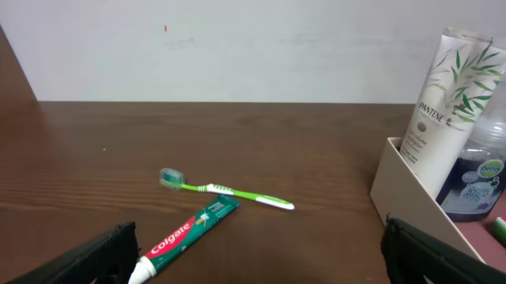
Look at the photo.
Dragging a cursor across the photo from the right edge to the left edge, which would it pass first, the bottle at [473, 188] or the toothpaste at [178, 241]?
The bottle
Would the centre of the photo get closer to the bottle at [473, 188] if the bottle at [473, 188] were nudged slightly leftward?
Yes
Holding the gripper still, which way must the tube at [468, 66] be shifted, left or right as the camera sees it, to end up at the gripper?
Left
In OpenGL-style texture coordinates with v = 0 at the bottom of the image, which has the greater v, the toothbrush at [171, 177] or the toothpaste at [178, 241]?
The toothbrush
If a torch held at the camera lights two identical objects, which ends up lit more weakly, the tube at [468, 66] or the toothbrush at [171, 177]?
The toothbrush
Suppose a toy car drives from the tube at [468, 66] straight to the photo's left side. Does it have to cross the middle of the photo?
Yes
